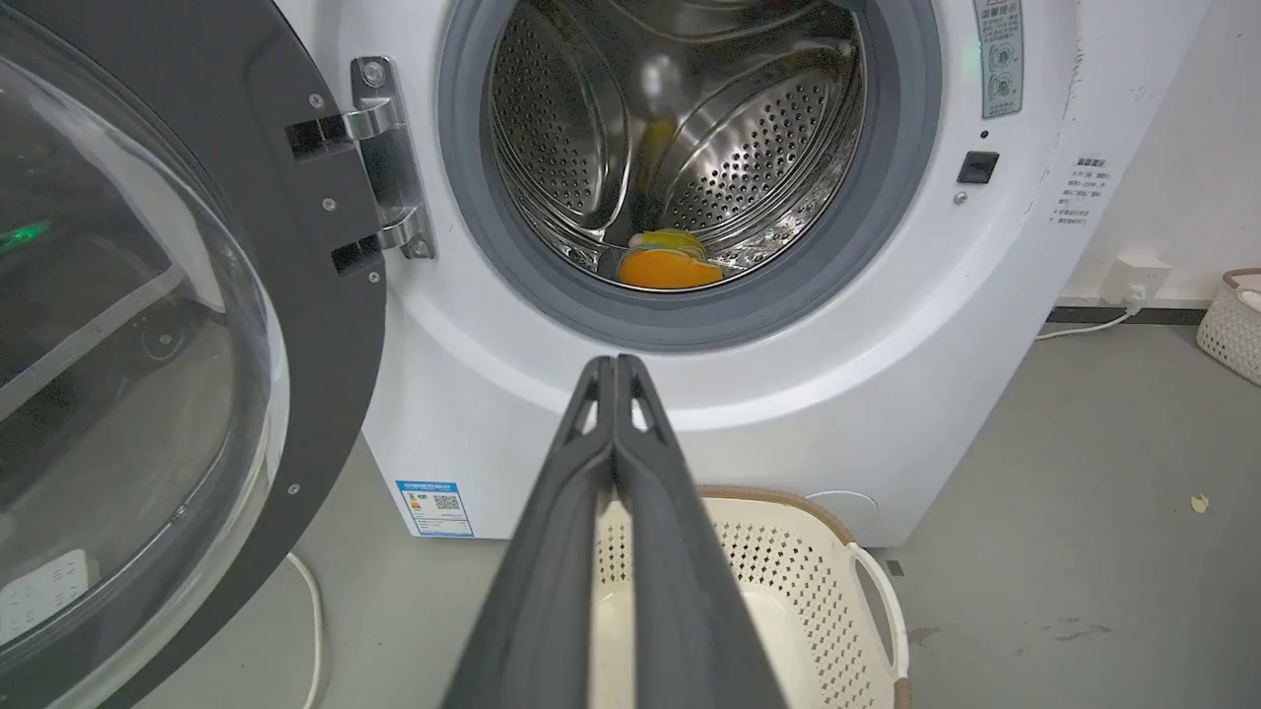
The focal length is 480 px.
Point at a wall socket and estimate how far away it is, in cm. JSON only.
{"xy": [1136, 269], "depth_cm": 91.1}
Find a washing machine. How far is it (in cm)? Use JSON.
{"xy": [335, 190], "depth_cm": 29.1}
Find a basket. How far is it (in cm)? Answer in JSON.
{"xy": [794, 554], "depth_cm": 52.3}
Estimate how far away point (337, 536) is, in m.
0.63
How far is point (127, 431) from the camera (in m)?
0.26
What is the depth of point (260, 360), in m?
0.24
